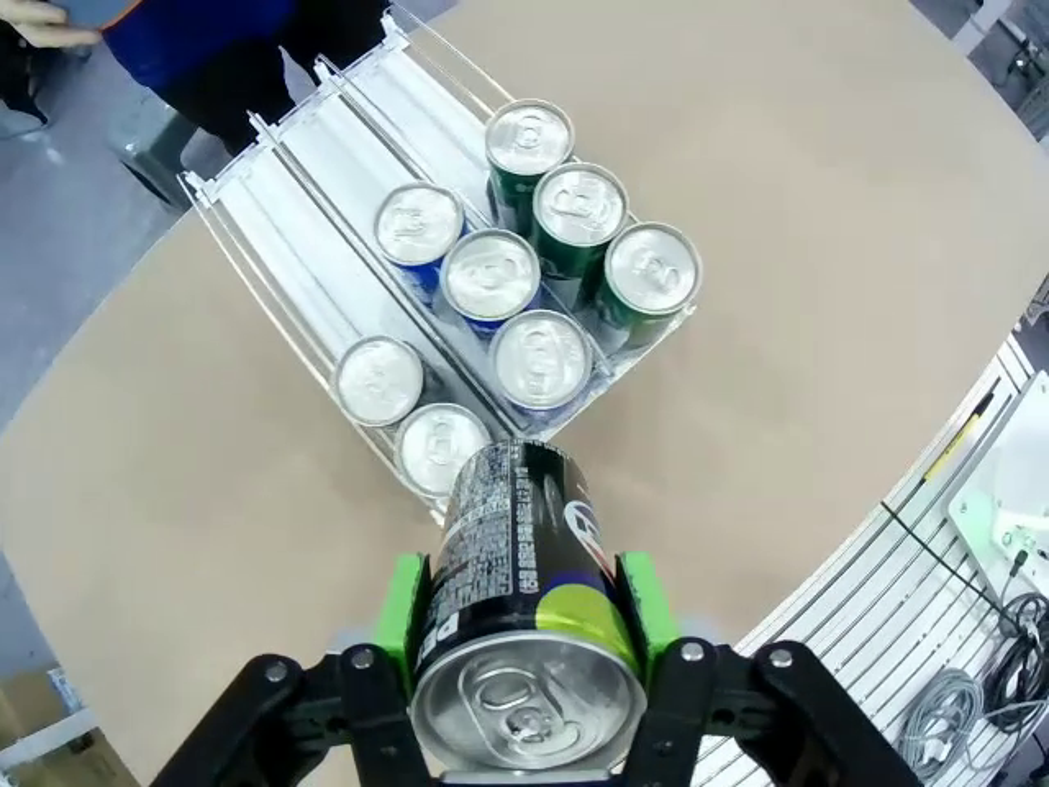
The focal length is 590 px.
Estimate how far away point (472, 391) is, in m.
0.435
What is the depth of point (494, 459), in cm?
18.3
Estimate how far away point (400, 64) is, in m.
0.473
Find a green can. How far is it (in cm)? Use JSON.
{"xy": [581, 205], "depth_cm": 30.9}
